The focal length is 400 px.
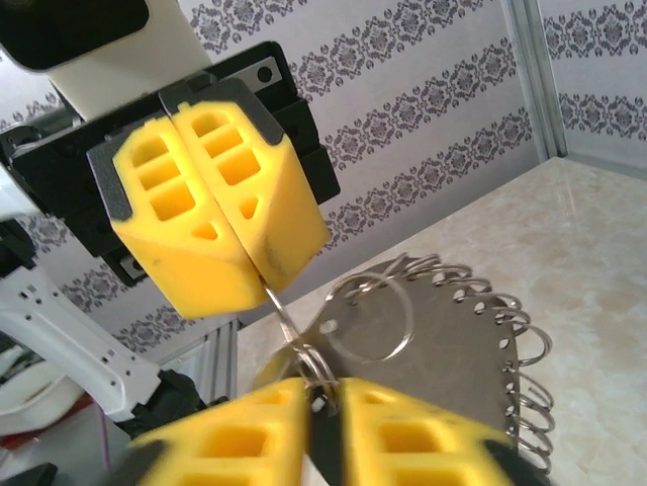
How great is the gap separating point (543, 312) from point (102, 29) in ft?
1.695

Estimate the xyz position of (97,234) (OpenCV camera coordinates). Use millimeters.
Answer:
(-83, -5, 146)

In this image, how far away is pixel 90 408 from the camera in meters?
0.795

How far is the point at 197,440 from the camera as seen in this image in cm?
6.5

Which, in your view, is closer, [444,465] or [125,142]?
[444,465]

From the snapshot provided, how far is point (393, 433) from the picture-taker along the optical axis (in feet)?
0.232

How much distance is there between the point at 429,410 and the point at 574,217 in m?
0.638

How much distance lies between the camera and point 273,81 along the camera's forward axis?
157 millimetres

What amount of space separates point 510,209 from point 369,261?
0.877ft

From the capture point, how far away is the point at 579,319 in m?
0.453

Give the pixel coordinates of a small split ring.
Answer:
(316, 370)

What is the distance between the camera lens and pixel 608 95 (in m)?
0.626

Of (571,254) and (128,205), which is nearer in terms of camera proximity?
(128,205)

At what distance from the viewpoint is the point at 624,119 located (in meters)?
0.620

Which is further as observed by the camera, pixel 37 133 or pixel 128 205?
pixel 37 133

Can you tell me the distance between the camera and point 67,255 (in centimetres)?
71.2

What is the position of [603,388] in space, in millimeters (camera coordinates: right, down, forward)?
(270, 136, 381)

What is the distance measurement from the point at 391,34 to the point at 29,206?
61.1 cm
